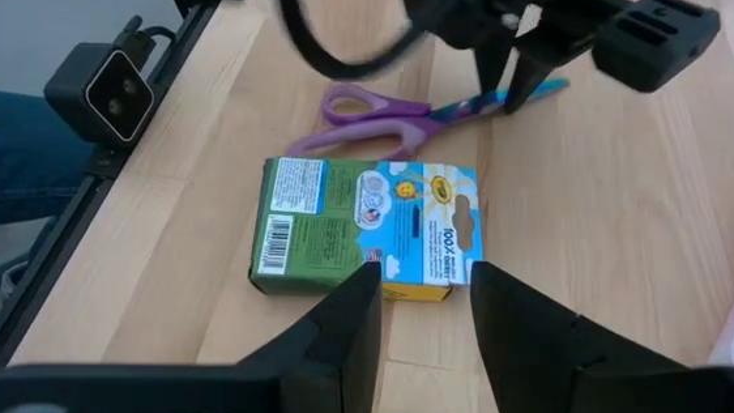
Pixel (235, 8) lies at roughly 352 mm from the camera.
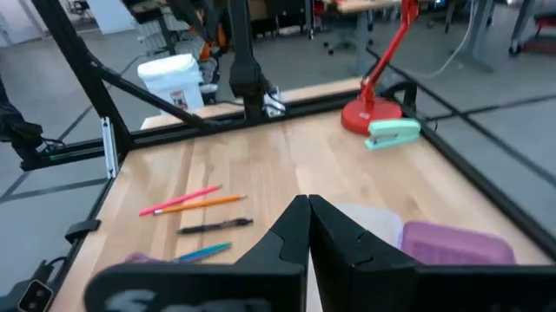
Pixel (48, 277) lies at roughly 444 mm from the camera.
